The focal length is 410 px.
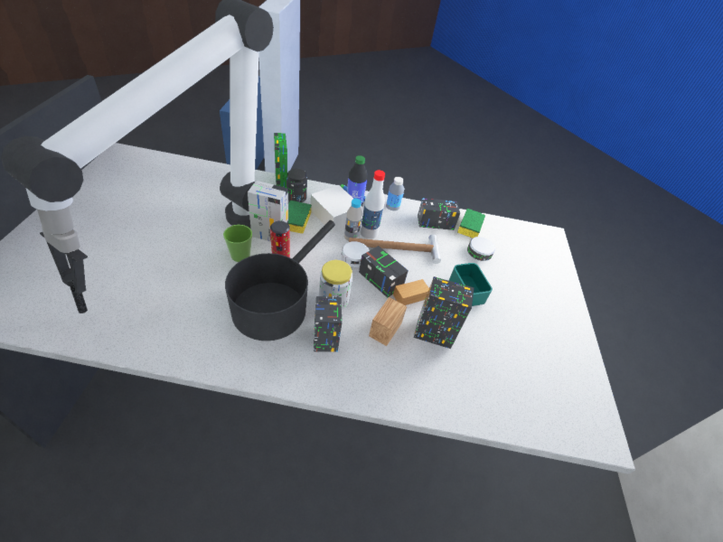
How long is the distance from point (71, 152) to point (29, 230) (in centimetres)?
59.0

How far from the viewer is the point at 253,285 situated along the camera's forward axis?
44.79 inches

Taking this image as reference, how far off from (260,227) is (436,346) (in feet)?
2.04

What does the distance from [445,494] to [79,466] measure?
1323 mm

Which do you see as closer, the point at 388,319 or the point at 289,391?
the point at 289,391

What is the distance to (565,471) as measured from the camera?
165.2 centimetres

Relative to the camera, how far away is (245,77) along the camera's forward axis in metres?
1.02

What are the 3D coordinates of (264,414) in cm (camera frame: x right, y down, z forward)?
(-39.3, 57.9, 166.4)

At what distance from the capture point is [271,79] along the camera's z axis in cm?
223.2

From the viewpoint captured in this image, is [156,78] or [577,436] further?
[577,436]

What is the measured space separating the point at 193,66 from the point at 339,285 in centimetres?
58.6

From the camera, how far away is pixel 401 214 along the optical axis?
56.92 inches

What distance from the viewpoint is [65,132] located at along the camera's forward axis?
2.540ft

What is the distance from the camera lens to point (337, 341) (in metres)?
1.00

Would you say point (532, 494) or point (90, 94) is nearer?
point (90, 94)

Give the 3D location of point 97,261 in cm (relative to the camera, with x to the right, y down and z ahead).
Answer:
(-73.1, -2.6, 113.7)

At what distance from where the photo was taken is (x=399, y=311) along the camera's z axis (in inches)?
41.44
